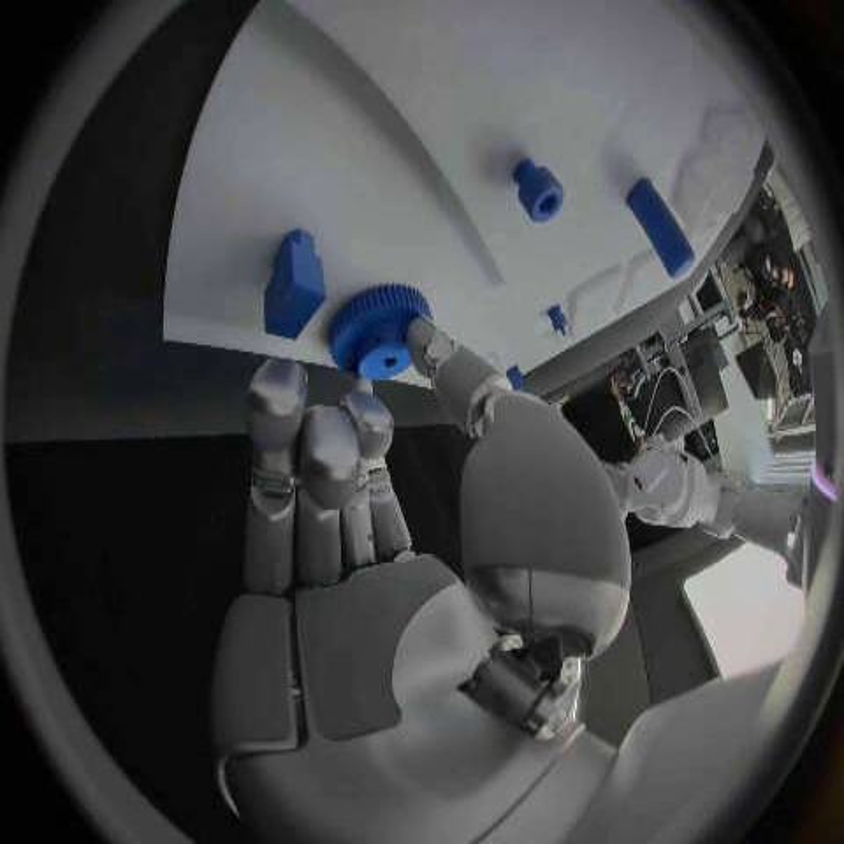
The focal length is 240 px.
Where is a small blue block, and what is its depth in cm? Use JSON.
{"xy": [294, 283], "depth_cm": 5.7}
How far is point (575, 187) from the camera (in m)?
0.065
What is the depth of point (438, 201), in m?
0.074
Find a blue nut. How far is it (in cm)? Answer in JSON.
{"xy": [540, 190], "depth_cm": 5.0}
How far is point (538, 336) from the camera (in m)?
0.226
